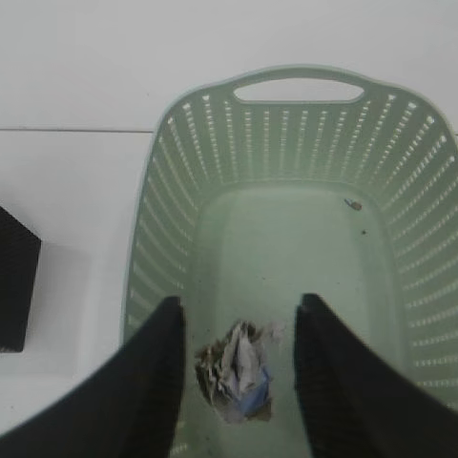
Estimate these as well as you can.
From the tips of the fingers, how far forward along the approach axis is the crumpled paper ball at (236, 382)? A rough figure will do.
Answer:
approx. 4 inches
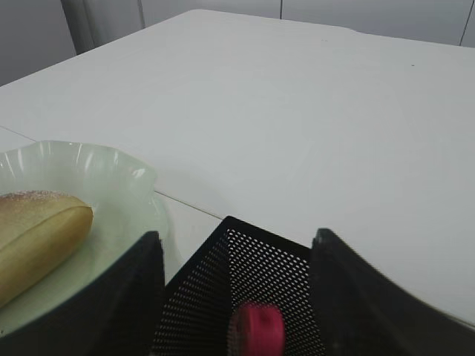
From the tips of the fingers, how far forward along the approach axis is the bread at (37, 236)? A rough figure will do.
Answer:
approx. 5 inches
